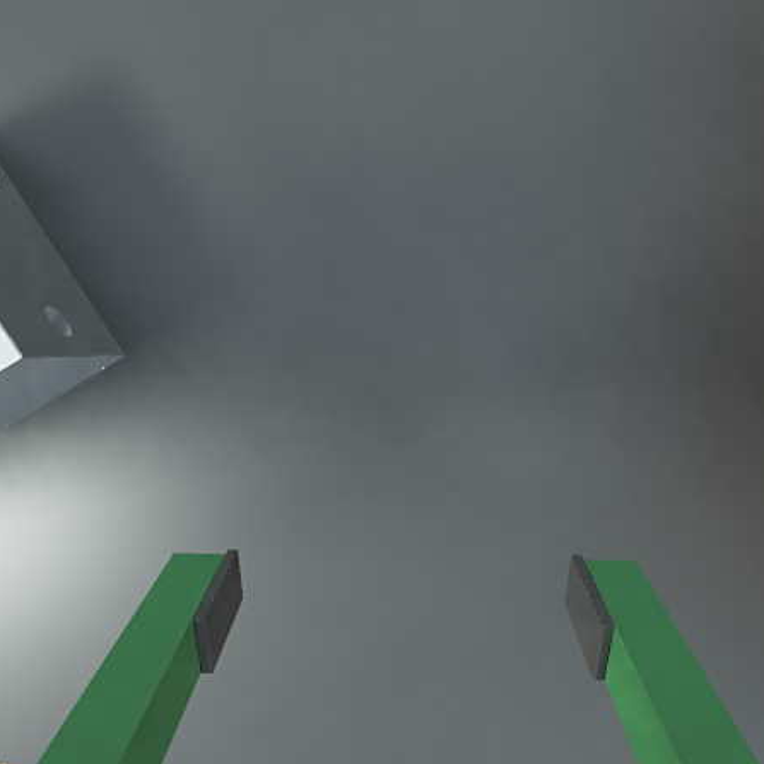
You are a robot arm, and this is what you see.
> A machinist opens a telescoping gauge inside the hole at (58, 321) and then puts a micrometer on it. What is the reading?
approximately 0.011m
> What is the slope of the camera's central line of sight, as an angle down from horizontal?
approximately 87°
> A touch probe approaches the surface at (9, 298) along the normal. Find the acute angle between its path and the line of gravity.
approximately 90°
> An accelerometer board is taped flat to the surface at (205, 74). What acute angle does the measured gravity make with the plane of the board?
approximately 90°
